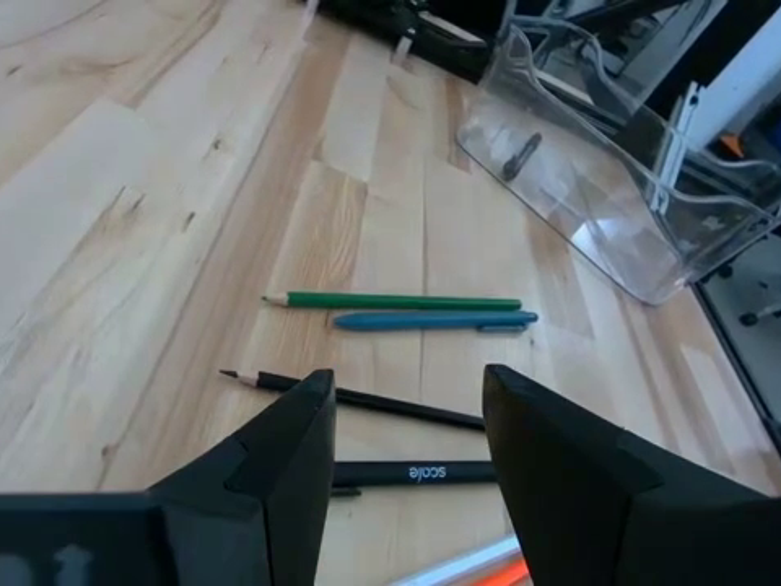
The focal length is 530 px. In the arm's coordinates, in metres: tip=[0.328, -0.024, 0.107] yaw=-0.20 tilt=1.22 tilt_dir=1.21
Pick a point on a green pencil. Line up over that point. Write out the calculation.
Green pencil: pixel (401, 300)
Going straight down, the gripper lands at: (253, 580)
Offset right in the image ~ 0.059 m
Offset up in the image ~ 0.154 m
Image right, in the arm's axes = (cos(yaw), sin(yaw)) = (cos(-0.20), sin(-0.20)) = (0.980, -0.199)
Image up, in the arm's axes = (-sin(yaw), cos(yaw)) = (0.199, 0.980)
Move = offset right * image right + offset up * image up = 0.059 * (0.980, -0.199) + 0.154 * (0.199, 0.980) = (0.088, 0.139) m
New position = tip + move = (0.328, -0.024) + (0.088, 0.139) = (0.416, 0.115) m
Length of the move = sqrt(0.088**2 + 0.139**2) = 0.165 m
Already lined up (within 0.02 m)? 0.165 >= 0.02, so no
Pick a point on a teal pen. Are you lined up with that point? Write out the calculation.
Teal pen: pixel (435, 319)
Going straight down, the gripper lands at: (253, 580)
Offset right in the image ~ 0.079 m
Offset up in the image ~ 0.147 m
Image right, in the arm's axes = (cos(yaw), sin(yaw)) = (cos(-0.20), sin(-0.20)) = (0.980, -0.199)
Image up, in the arm's axes = (-sin(yaw), cos(yaw)) = (0.199, 0.980)
Move = offset right * image right + offset up * image up = 0.079 * (0.980, -0.199) + 0.147 * (0.199, 0.980) = (0.107, 0.128) m
New position = tip + move = (0.328, -0.024) + (0.107, 0.128) = (0.435, 0.104) m
Length of the move = sqrt(0.107**2 + 0.128**2) = 0.167 m
Lined up (within 0.02 m)? 0.167 >= 0.02, so no
